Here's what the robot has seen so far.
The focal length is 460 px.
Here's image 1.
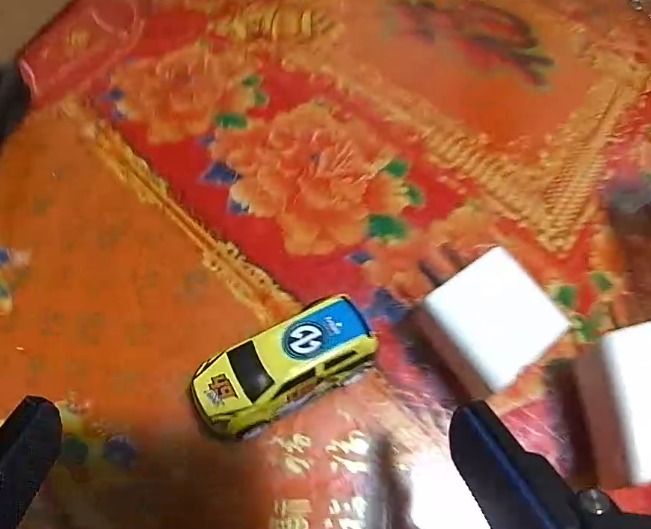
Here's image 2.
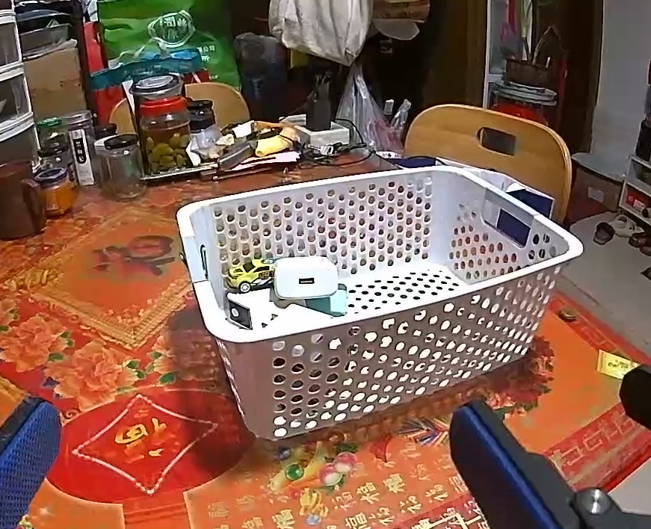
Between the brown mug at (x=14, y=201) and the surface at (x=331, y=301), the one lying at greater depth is the brown mug at (x=14, y=201).
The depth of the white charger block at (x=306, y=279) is 46.0 cm.
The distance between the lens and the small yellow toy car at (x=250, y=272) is 48.7 cm.
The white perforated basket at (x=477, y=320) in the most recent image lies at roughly 35.2 cm from the camera.
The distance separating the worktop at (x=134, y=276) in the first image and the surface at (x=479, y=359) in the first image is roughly 15.5 cm.
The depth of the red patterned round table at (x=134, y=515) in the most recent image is 29.6 cm.
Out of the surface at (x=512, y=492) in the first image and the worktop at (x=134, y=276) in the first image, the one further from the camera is the worktop at (x=134, y=276) in the first image.
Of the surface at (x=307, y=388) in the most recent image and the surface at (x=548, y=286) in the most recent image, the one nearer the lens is the surface at (x=307, y=388) in the most recent image.
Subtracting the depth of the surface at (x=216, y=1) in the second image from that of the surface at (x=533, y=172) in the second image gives -49.1 cm.
